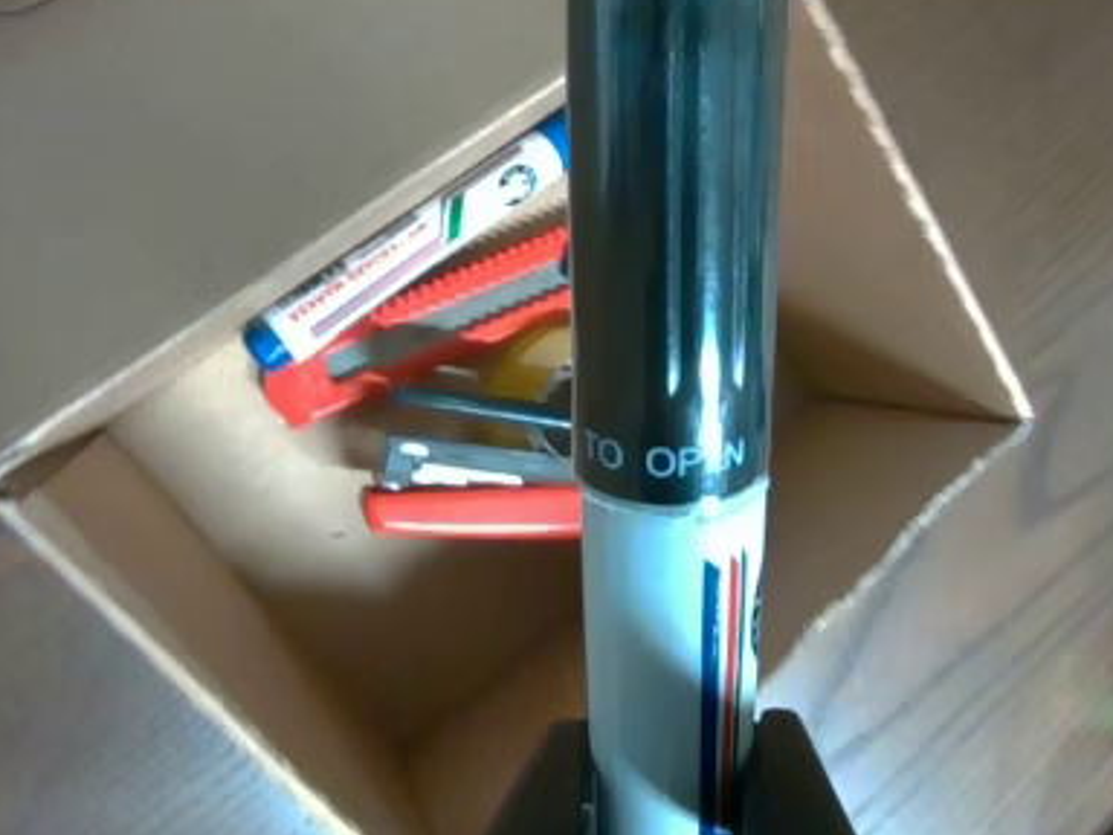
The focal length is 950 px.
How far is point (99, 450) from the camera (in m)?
0.228
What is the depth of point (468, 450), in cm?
25.2
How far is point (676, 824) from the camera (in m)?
0.079
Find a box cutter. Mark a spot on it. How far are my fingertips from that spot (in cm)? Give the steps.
Where the fingertips would meet: at (637, 769), depth ≈ 9.5 cm
Box cutter: at (476, 305), depth ≈ 27.6 cm
Ahead = object depth - fingertip depth = 27.6 - 9.5 = 18.1 cm
Right of the fingertips ≈ -4.9 cm
Down from the fingertips ≈ -7.2 cm
Total distance = √(ahead² + right² + down²) = √(18.1² + (-4.9)² + (-7.2)²) = 20.1 cm
